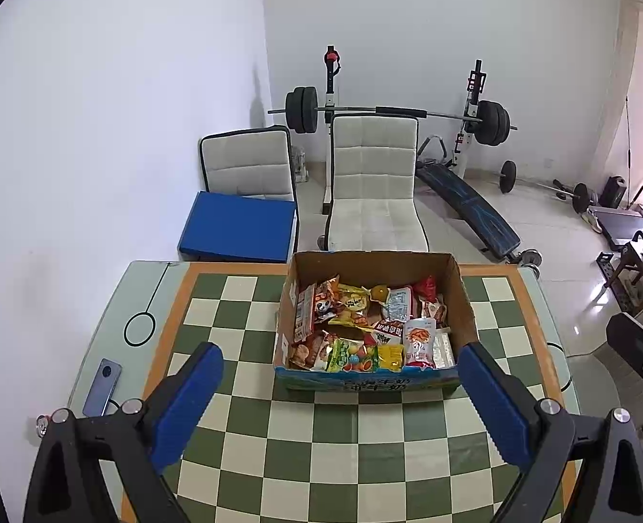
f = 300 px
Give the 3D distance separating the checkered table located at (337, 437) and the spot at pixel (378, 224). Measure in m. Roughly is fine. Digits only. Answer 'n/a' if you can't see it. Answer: 1.0
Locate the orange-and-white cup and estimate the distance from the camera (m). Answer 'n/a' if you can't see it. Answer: n/a
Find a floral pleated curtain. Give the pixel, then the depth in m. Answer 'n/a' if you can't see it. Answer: n/a
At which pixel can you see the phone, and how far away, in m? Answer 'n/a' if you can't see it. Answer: (102, 386), 0.5 m
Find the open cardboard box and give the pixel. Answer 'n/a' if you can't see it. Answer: (370, 381)
